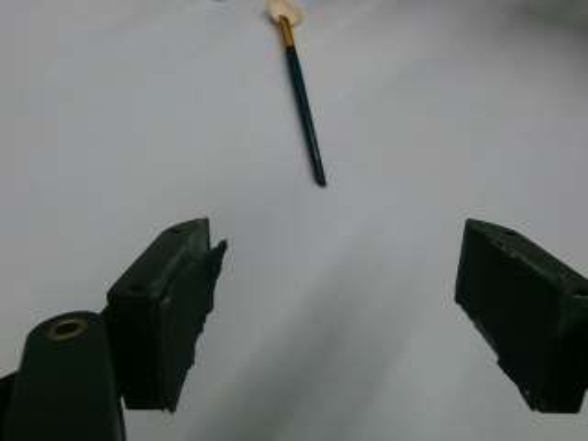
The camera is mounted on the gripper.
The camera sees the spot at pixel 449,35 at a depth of 295 millimeters.
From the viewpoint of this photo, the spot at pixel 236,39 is 273 millimeters away.
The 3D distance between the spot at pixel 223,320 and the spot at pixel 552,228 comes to 177 millimeters.
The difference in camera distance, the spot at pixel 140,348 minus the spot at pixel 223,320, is -103 millimeters.
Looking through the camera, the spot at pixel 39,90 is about 233 millimeters away.
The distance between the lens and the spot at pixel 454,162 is 228 millimeters.
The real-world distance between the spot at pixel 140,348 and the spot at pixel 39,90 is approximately 227 millimeters.
